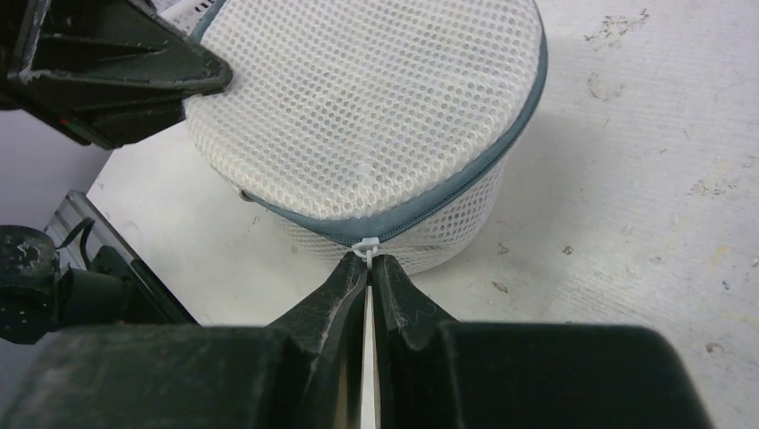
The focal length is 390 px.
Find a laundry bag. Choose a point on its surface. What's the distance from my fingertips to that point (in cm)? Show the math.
Where the fingertips would meet: at (368, 261), depth ≈ 14.9 cm
Laundry bag: at (356, 133), depth ≈ 15.4 cm
Forward = object depth - fingertip depth = 15.4 - 14.9 = 0.5 cm
Right of the fingertips ≈ -0.5 cm
Down from the fingertips ≈ -5.0 cm
Total distance = √(forward² + right² + down²) = √(0.5² + (-0.5)² + (-5.0)²) = 5.0 cm
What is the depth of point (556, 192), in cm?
24.1
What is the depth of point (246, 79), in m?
0.175
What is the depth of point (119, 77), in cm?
17.3
